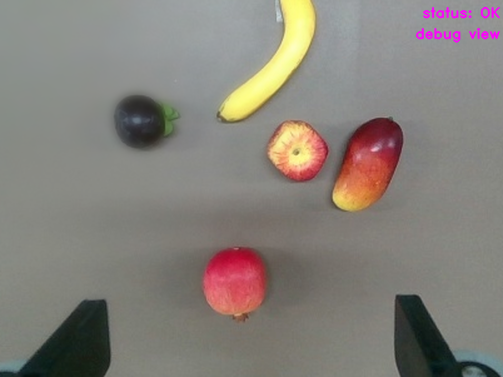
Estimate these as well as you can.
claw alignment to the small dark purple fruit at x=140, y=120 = Left 15.6 centimetres, up 3.2 centimetres.
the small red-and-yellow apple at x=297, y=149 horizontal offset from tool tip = Right 2.3 centimetres.
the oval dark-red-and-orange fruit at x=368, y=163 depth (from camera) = 56.5 centimetres.
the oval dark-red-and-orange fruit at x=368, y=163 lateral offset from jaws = Right 10.6 centimetres.
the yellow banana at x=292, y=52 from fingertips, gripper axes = Right 1.7 centimetres, up 11.0 centimetres, forward 41.7 centimetres.
